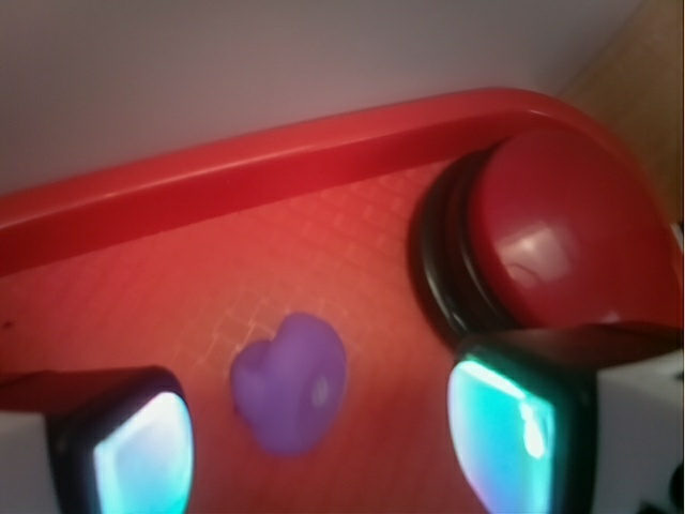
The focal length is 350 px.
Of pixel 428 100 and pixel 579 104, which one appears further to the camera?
pixel 579 104

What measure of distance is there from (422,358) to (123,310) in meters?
0.096

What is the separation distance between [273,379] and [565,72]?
0.170 meters

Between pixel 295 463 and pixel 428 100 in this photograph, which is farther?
pixel 428 100

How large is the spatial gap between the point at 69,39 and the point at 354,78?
0.078 meters

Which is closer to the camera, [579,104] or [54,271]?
[54,271]

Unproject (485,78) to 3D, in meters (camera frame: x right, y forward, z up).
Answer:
(0.062, 0.132, 0.071)

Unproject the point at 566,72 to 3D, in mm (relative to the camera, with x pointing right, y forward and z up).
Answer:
(105, 143, 82)

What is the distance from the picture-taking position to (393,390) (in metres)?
0.111

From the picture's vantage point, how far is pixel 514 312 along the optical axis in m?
0.092

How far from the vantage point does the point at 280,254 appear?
0.392 feet

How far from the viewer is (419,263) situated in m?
0.123

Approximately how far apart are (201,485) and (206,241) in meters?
0.073

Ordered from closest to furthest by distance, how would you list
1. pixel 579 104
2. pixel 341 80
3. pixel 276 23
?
pixel 276 23 → pixel 341 80 → pixel 579 104

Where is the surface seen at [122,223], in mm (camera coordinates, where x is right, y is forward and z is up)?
(-64, 109, 12)

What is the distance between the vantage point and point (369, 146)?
0.403 feet

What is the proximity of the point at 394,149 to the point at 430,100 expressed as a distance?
24 millimetres

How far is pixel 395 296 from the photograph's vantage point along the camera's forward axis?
0.120 metres

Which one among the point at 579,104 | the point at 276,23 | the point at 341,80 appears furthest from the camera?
the point at 579,104

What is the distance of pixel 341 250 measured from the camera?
4.83 inches

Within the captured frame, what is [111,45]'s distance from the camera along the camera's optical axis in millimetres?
77

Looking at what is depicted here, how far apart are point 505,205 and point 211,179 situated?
88 millimetres

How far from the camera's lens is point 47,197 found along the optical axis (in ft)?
0.330
